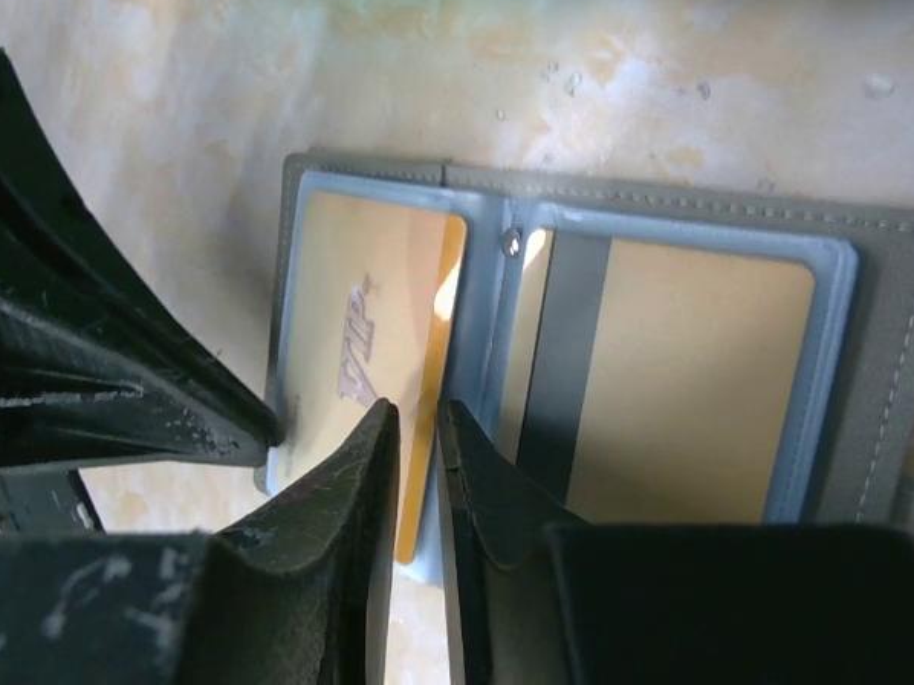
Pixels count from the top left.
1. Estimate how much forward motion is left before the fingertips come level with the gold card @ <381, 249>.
3.7 cm
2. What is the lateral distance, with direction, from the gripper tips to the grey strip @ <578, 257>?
3.4 cm to the right
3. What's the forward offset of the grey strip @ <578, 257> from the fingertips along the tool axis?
2.2 cm
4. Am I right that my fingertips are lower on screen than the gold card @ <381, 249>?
yes
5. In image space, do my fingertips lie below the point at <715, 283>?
yes
